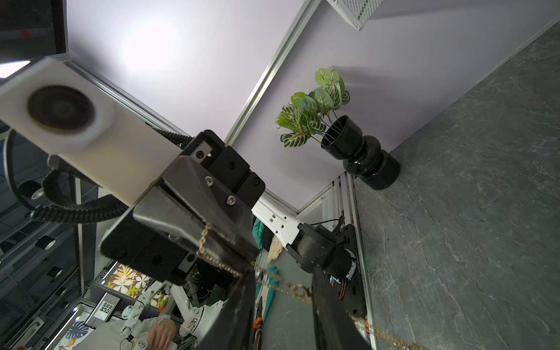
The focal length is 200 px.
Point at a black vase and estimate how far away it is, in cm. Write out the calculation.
Pixel: (368, 162)
Opposite edges: (331, 126), (391, 183)
Size in the image = sqrt((391 - 331)**2 + (183 - 126)**2) = 83 px
Actual size ~ 19.4 cm
Distance from the camera = focal length * actual size / size in the image = 200 * 19.4 / 83 = 46.7 cm
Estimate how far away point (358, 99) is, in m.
0.53
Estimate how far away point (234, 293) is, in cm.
7.6
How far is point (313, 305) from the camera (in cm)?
9.2
